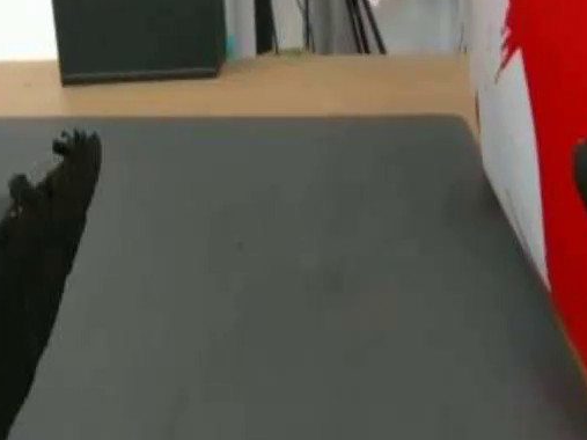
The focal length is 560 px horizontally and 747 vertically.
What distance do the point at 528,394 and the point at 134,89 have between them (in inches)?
21.98

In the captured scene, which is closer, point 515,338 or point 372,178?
point 515,338

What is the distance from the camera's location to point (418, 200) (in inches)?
16.26

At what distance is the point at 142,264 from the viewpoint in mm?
365

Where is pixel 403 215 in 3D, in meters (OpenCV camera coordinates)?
(0.077, -0.003, 0.398)

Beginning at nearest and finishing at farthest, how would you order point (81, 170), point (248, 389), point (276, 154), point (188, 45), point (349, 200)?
point (81, 170), point (248, 389), point (349, 200), point (276, 154), point (188, 45)

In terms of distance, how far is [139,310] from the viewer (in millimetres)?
323

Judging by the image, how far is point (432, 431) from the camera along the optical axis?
24.1cm

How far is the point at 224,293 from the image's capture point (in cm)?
33.3

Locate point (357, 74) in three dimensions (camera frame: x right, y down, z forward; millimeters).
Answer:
(82, -140, 715)

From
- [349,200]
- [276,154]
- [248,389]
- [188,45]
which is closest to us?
[248,389]

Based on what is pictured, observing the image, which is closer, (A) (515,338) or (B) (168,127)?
(A) (515,338)

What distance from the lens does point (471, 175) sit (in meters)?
0.44

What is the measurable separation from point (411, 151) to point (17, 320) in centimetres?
43.0

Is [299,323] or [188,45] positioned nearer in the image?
[299,323]

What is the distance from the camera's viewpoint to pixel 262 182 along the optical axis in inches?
17.94

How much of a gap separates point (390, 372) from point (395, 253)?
0.314 ft

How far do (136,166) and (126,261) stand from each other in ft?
0.46

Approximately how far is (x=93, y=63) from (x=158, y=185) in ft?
1.01

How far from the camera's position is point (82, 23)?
0.68 m

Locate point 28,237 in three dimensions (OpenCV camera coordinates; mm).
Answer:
(-46, 2, 99)

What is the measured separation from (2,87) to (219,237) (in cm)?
50.3

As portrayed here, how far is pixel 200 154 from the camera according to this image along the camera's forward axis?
512 mm
